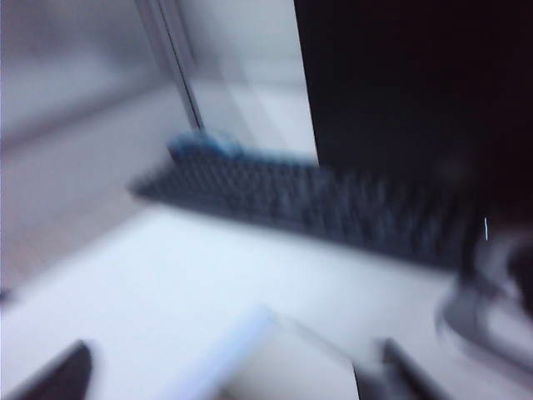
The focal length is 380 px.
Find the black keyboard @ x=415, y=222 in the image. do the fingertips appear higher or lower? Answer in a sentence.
The fingertips are lower in the image.
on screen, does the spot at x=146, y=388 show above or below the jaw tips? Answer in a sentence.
In the frame, the spot at x=146, y=388 is below the jaw tips.
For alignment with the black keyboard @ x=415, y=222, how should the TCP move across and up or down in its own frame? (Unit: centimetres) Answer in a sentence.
The sideways and vertical offset from the gripper's axis to the black keyboard @ x=415, y=222 is 13.3 cm right and 11.4 cm down.
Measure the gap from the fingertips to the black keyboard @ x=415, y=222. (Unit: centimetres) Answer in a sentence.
From the fingertips, the distance to the black keyboard @ x=415, y=222 comes to 28.0 cm.
